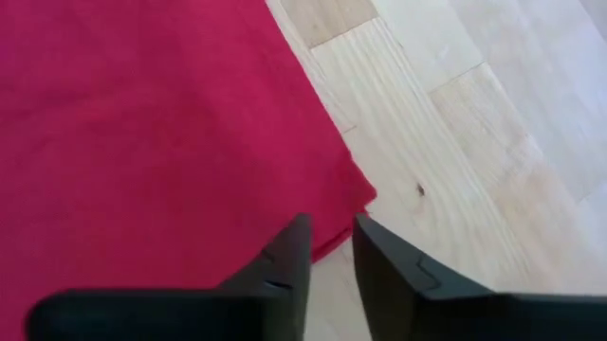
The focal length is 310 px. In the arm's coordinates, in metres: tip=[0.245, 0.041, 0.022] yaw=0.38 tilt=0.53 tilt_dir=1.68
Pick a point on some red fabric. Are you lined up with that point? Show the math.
Red fabric: at (172, 143)
Spot straight below the gripper: (316, 223)
Error right in the image ≈ -0.065 m
Error up in the image ≈ 0.035 m
Image right, in the arm's axes = (cos(yaw), sin(yaw)) = (cos(0.38), sin(0.38)) = (0.929, 0.371)
Image up, in the arm's axes = (-sin(yaw), cos(yaw)) = (-0.371, 0.929)
Move = error right * image right + error up * image up = -0.065 * (0.929, 0.371) + 0.035 * (-0.371, 0.929) = (-0.073, 0.008) m
Goal = tip + move = (0.245, 0.041) + (-0.073, 0.008) = (0.172, 0.049) m
Length of the move = sqrt((-0.073)^2 + 0.008^2) = 0.073 m
Lined up (within 0.02 m)? 0.073 >= 0.02, so no
